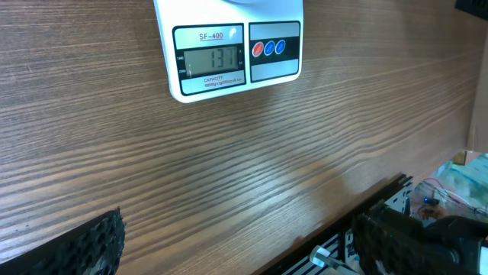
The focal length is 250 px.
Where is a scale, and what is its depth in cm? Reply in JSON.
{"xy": [232, 40], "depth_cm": 22.0}
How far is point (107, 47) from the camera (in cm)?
18.5
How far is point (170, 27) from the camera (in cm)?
18.7
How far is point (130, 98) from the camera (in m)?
0.201
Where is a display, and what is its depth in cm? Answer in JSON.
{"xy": [209, 60], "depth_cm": 21.3}
